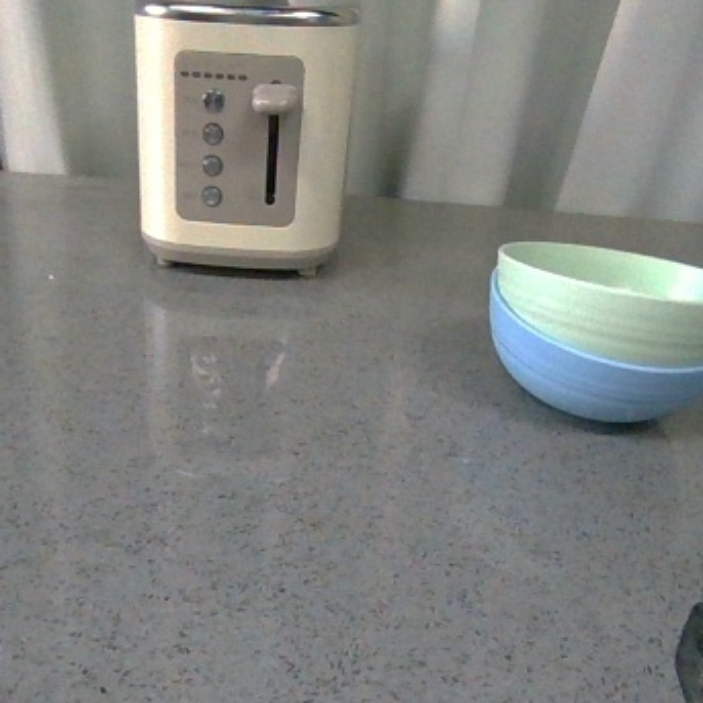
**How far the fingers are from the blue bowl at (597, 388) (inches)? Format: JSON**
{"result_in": 13.8}

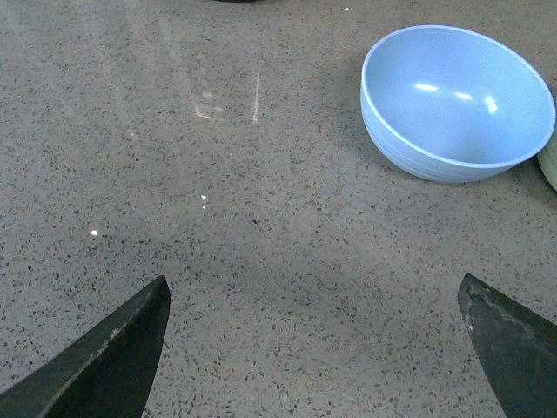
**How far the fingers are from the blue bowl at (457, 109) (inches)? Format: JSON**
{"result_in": 10.1}

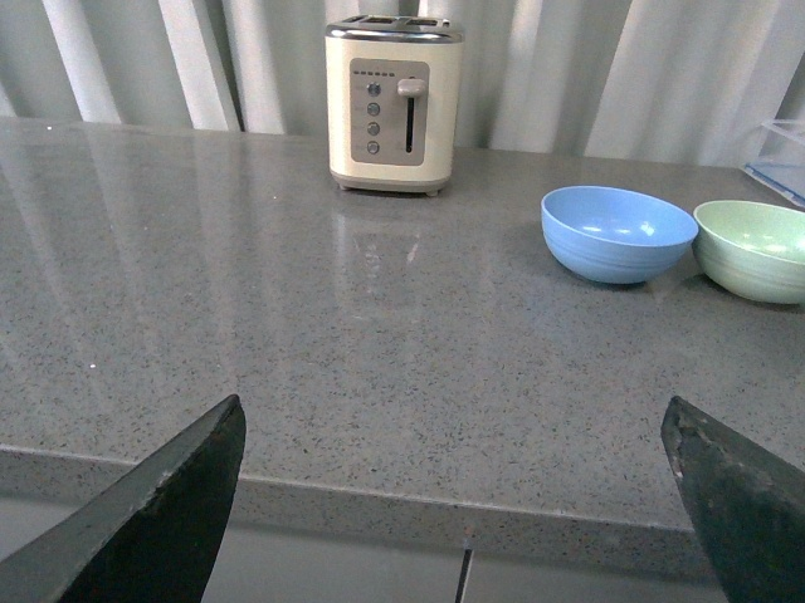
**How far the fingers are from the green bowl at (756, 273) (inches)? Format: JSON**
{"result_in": 15.9}

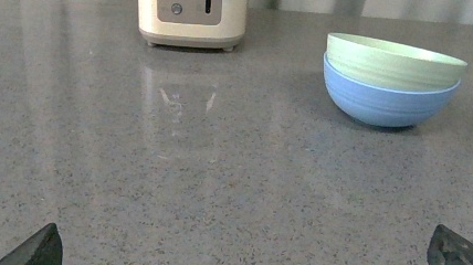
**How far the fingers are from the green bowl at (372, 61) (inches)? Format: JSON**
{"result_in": 13.3}

